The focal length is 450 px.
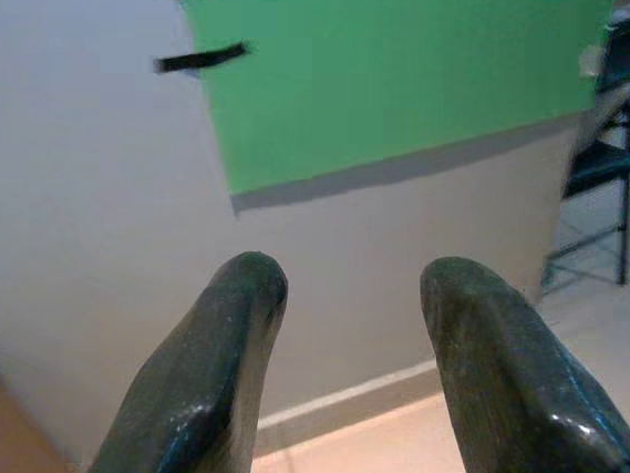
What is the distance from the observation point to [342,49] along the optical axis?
510 mm

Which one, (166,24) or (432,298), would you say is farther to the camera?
(166,24)

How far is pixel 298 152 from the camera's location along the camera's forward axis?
563 mm

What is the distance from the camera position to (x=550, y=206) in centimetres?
81.1

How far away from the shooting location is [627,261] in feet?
3.565

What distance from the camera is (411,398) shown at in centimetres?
93.4

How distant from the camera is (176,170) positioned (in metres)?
0.528

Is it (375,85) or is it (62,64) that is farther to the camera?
(375,85)

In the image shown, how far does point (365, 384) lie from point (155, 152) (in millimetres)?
623

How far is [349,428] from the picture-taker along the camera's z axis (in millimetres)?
897

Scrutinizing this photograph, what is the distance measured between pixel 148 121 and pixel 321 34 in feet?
0.698

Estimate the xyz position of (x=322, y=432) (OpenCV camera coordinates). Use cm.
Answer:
(1.5, 39.2, 89.9)

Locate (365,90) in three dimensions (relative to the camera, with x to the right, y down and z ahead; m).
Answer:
(0.062, -0.178, 0.545)

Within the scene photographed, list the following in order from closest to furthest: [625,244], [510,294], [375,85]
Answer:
1. [510,294]
2. [375,85]
3. [625,244]

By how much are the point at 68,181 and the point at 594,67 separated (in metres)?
0.727

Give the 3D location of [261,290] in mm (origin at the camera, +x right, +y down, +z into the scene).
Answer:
(-10, 10, 81)

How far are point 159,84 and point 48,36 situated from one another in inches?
4.20

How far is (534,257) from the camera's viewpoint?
862 mm

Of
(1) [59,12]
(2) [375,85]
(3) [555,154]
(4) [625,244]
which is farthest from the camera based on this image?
(4) [625,244]

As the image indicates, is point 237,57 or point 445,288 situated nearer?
point 445,288

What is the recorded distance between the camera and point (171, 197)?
21.46 inches

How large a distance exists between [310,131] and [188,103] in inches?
5.79
